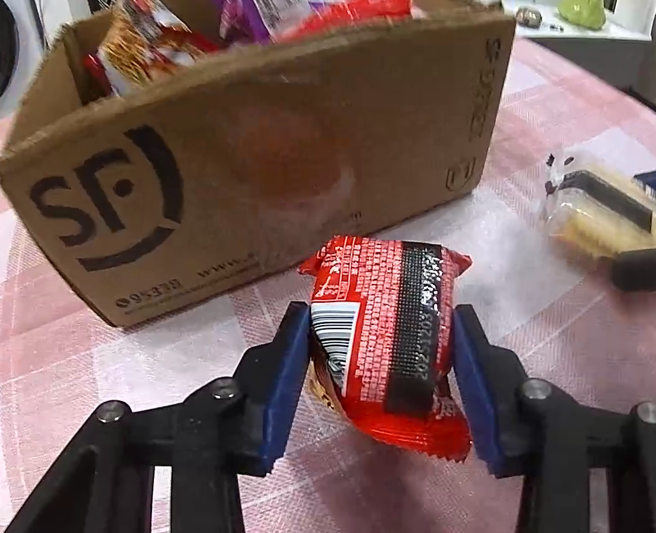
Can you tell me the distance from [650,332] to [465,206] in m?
0.150

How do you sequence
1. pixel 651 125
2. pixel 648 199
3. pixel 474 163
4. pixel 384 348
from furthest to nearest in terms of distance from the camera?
pixel 651 125 → pixel 474 163 → pixel 648 199 → pixel 384 348

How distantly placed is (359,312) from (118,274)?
13.1cm

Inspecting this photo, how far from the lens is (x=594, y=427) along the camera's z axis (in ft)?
0.209

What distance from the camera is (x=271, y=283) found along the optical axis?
0.234 m

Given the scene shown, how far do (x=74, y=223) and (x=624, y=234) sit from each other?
0.836ft

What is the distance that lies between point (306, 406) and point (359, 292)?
95 millimetres

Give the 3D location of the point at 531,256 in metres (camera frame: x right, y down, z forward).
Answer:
(0.125, -0.004, 0.221)

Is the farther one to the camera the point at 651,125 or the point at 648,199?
the point at 651,125

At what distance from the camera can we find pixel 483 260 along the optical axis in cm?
22.4

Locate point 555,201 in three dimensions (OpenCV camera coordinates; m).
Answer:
(0.116, -0.032, 0.177)

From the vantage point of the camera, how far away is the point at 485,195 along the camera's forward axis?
255 millimetres

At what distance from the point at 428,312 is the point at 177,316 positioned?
0.544ft

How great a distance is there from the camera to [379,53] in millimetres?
145

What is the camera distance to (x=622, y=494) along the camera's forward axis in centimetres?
5.2

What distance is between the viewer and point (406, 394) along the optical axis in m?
0.105

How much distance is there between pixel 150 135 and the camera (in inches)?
5.23

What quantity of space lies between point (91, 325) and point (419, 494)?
0.713ft

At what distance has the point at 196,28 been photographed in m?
0.278

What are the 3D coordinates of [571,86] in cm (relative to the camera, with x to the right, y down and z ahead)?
(27.1, -19.9, 35.0)

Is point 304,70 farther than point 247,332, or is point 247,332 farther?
point 247,332

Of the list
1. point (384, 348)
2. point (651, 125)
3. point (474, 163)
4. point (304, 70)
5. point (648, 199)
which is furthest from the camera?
point (651, 125)
